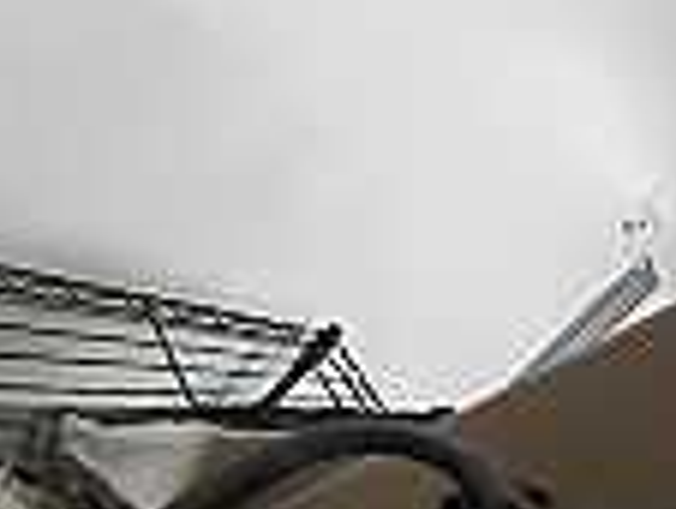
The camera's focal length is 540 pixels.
- Which would the camera see as farther away: the spot at pixel (x=661, y=74) or the spot at pixel (x=26, y=260)?
- The spot at pixel (x=661, y=74).
- depth from camera for the spot at pixel (x=445, y=206)
- Approximately 82.6cm.
- For my depth test, please say which of the spot at pixel (x=110, y=386) and the spot at pixel (x=493, y=224) is the farther object.
- The spot at pixel (x=493, y=224).
